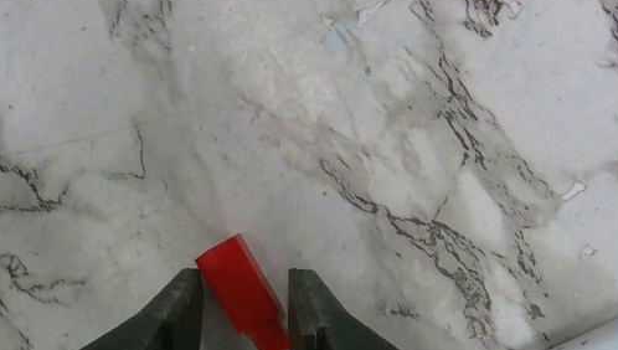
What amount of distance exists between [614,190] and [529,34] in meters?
0.05

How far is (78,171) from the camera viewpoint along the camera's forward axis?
0.495ft

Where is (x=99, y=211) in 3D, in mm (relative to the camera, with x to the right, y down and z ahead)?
(-60, 11, 151)

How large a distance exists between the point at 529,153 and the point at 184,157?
0.10 meters

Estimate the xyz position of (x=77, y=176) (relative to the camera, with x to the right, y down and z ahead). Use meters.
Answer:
(-0.067, 0.001, 0.151)

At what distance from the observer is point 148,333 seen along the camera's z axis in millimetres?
92

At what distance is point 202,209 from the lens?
151 mm

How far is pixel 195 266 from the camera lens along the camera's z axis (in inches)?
5.92

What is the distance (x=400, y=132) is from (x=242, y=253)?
0.179 feet

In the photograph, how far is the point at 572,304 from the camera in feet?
0.49

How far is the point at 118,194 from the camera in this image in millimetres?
151

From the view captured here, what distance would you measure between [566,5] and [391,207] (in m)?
0.07

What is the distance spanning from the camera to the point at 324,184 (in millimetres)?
151

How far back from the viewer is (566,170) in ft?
0.50

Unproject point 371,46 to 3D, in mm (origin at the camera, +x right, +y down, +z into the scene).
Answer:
(17, -35, 152)

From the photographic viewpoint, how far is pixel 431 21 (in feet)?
0.50

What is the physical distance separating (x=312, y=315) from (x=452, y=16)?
94mm

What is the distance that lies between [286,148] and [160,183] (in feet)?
0.12
